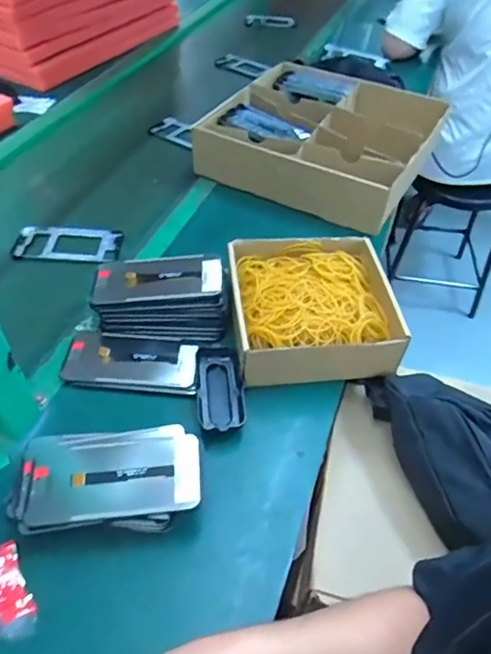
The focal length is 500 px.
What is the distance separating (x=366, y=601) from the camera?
1.189ft

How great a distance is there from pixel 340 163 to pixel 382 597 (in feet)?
2.13

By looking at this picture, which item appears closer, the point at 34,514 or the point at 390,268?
the point at 34,514

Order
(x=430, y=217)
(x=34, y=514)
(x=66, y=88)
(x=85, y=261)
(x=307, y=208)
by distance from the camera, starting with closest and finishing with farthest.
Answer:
(x=34, y=514) < (x=85, y=261) < (x=307, y=208) < (x=66, y=88) < (x=430, y=217)

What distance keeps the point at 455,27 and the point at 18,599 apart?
1436mm

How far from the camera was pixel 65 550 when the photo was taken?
1.538 feet

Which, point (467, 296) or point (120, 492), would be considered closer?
point (120, 492)

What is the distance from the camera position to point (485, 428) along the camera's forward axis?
0.55 metres

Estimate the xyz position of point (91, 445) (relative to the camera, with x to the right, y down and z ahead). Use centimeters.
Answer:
(-14.9, 11.5, 48.8)

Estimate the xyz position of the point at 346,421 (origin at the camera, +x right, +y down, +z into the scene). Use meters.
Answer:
(0.125, 0.117, 0.623)

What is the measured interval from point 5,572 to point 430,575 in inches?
14.32

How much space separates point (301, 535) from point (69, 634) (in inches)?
8.79

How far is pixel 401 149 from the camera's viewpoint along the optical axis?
35.62 inches

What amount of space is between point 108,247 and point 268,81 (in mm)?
504

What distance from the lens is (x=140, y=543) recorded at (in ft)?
1.60

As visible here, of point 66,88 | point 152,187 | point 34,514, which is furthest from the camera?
point 66,88

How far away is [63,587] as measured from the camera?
1.491ft

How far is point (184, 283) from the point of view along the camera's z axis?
24.15 inches

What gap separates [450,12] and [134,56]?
792 millimetres

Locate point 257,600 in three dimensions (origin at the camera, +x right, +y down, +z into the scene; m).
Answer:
(0.011, 0.251, 0.463)

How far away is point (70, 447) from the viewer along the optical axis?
0.49 m

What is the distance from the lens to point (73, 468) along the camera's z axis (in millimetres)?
474
